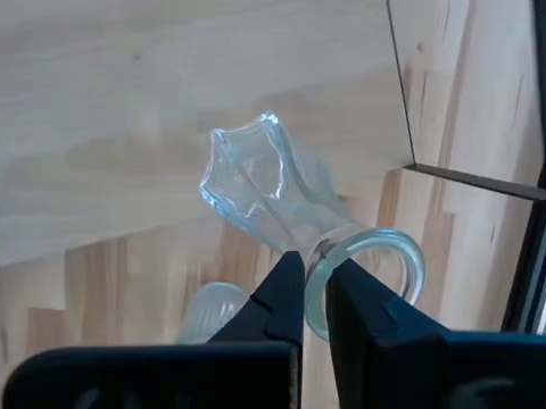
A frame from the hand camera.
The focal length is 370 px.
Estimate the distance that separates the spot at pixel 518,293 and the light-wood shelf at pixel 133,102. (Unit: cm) Roughly 37.2 cm in a straight line.
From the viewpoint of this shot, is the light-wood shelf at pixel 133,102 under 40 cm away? Yes.
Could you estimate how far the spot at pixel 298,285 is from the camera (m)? Looks like 0.081 m.
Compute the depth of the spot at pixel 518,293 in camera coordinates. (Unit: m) Roughly 0.342 m from the viewpoint.
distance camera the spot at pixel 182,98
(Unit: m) Looks like 0.255 m.
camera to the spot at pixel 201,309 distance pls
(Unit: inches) The camera is 12.7 in from the spot at pixel 201,309.
